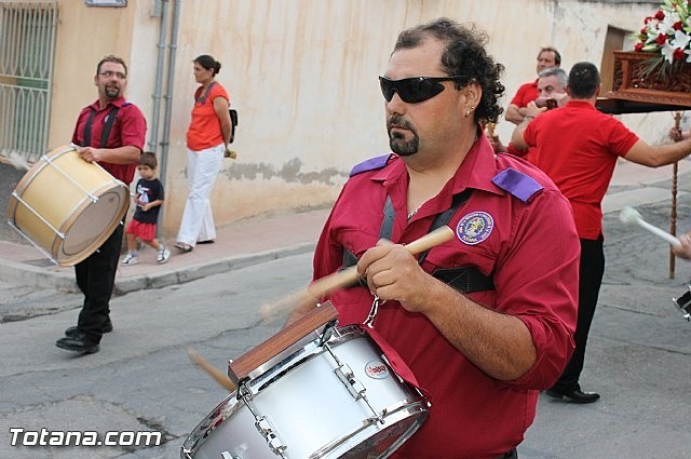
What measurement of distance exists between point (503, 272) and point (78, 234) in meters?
4.38

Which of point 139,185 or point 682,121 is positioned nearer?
point 139,185

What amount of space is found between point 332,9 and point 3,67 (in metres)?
3.79

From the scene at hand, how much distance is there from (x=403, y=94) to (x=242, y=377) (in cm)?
85

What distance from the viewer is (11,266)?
372 inches

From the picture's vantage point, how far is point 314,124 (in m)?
12.3

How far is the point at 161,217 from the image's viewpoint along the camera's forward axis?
10.5 meters

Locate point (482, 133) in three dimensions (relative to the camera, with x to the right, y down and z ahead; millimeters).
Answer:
(382, -269, 2920)

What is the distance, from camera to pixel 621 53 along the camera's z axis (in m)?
6.61

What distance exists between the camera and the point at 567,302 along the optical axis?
102 inches

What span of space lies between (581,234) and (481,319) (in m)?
3.68

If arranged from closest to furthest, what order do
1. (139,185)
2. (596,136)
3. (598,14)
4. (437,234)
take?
(437,234) → (596,136) → (139,185) → (598,14)

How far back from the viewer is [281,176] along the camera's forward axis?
1200 centimetres

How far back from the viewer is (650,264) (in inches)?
396

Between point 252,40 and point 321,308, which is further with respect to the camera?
point 252,40

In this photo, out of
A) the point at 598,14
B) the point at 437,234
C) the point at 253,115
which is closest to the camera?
the point at 437,234

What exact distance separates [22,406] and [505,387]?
3.98 meters

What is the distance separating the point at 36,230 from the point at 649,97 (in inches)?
152

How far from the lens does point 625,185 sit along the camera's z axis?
15281 millimetres

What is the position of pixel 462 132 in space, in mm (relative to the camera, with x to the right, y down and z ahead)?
(317, -263, 2830)

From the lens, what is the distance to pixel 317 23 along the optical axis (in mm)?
11992

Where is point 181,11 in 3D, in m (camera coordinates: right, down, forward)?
(-1.64, -2.19, 10.48)
